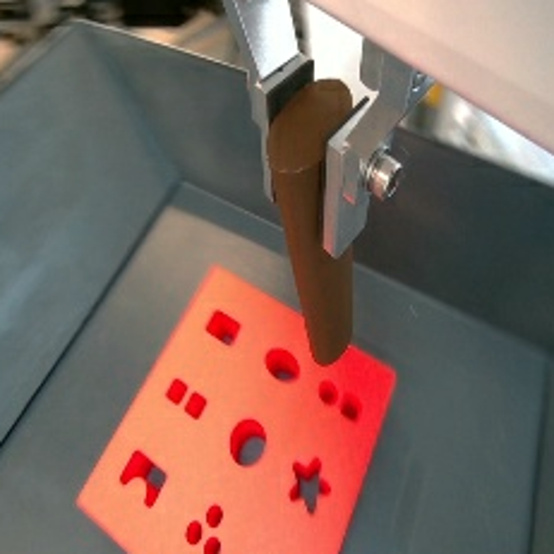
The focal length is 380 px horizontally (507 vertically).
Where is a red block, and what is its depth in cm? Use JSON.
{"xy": [238, 454], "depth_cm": 38.9}
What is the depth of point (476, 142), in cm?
42.2
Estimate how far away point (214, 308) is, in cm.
42.6
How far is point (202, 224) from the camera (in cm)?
54.1
